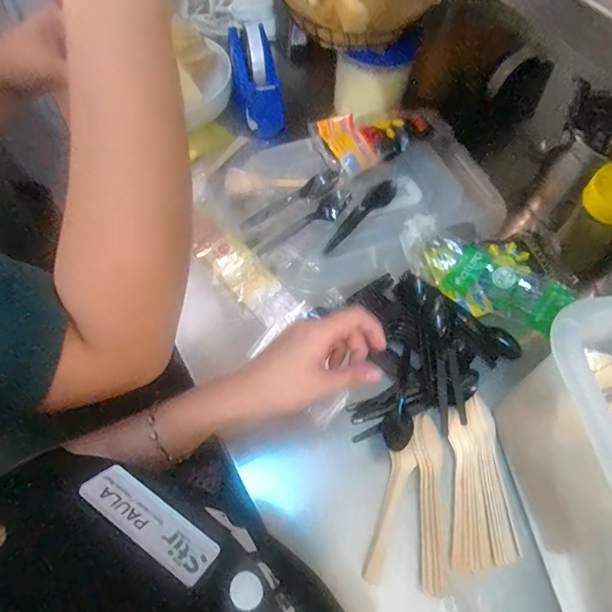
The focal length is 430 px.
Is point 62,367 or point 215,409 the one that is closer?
point 62,367

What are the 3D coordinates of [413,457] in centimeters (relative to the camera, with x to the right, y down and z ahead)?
(10.8, 15.2, 42.6)

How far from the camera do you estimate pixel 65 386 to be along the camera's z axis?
0.258 metres

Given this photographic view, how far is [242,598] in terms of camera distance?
8.54 inches

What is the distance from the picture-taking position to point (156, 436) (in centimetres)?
32.1

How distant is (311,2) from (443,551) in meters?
0.637

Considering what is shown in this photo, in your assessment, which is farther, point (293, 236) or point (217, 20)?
point (217, 20)

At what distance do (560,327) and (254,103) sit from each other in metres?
0.523

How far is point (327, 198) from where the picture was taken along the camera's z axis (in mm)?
544

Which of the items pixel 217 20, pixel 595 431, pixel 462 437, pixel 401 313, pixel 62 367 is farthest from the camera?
pixel 217 20

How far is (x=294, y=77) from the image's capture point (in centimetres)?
76.6

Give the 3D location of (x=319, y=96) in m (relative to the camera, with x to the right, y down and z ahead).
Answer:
(0.023, -0.370, 0.751)

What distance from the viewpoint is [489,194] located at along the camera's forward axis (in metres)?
0.600

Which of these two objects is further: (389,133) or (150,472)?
(389,133)

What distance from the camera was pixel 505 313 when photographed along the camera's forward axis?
1.633 ft

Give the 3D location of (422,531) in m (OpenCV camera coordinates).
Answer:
(0.110, 0.213, 0.402)

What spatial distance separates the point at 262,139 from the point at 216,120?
74 mm

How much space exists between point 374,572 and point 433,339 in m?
0.235

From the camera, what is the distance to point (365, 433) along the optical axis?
446 millimetres

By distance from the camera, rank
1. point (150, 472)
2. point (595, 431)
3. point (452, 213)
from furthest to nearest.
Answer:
point (452, 213)
point (150, 472)
point (595, 431)

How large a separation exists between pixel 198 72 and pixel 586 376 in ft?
2.105

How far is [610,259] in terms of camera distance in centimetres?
50.4

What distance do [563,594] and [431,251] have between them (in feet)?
1.190
